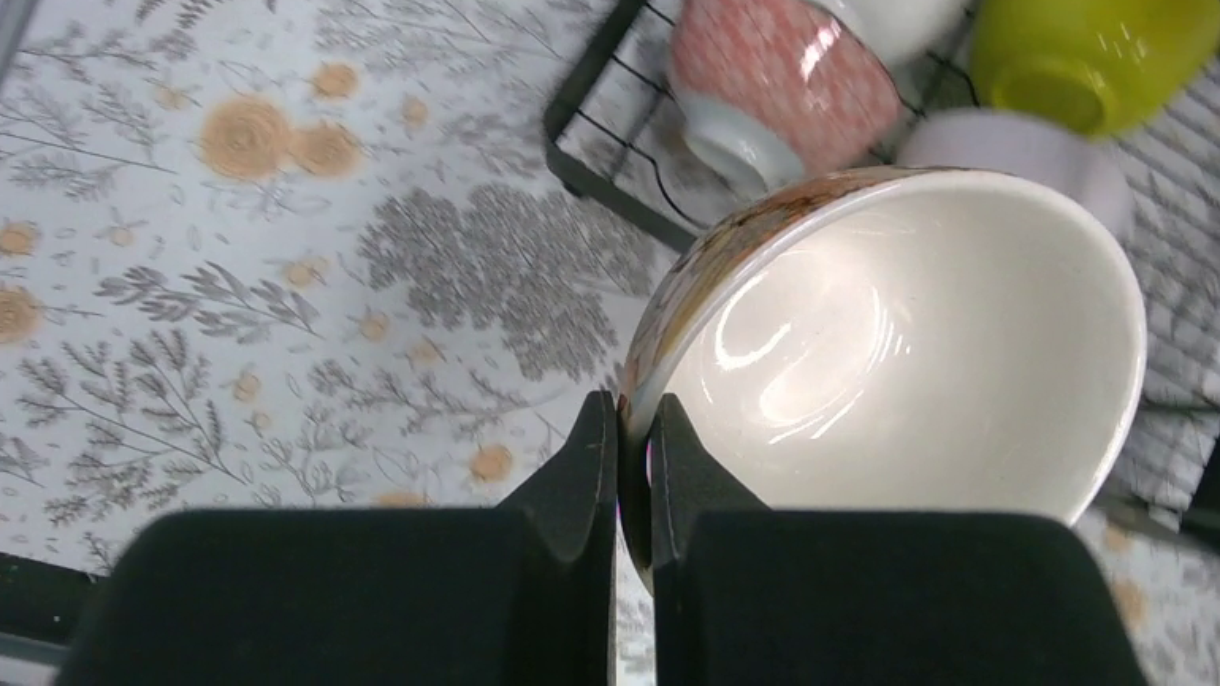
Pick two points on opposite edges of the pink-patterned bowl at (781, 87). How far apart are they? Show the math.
True size ≈ 8.9 cm
Edges: (694, 152), (831, 16)
Size in the image = √((831 - 694)² + (152 - 16)²) = 193 px
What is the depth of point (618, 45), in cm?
34.8
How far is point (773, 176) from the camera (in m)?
0.31
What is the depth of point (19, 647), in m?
0.32
